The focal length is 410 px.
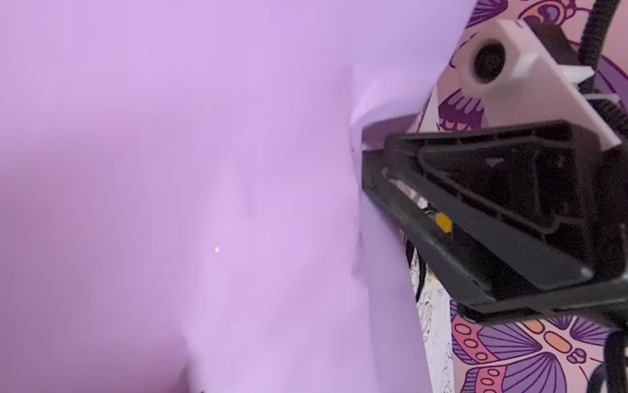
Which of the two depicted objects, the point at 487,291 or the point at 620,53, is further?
the point at 620,53

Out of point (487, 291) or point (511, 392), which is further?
point (511, 392)

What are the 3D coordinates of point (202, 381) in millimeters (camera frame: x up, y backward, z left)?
(-40, -93, 26)

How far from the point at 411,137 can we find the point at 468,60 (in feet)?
0.34

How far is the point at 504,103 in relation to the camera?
251mm

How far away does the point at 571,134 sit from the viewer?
7.87 inches

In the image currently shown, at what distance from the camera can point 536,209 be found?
19.1cm

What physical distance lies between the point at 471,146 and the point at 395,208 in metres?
0.04

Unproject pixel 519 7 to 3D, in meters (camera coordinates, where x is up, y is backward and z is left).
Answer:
(0.150, -0.402, -0.164)

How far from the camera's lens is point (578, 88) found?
0.26 metres

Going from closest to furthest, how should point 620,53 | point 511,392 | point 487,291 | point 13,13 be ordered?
point 13,13, point 487,291, point 620,53, point 511,392

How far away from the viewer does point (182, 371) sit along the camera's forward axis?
87 millimetres

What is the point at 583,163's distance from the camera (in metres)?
0.20

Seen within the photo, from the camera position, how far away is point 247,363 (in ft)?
0.36

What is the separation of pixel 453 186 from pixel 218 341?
0.377ft

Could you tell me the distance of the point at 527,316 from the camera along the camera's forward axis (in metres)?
0.21

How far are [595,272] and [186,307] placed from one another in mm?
156

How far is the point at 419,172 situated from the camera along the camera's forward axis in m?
0.18

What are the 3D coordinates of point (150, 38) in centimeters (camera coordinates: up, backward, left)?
(2.2, -5.7, 2.4)

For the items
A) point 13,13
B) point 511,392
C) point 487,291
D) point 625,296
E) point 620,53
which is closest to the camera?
point 13,13

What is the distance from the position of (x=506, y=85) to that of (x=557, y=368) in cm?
35.6
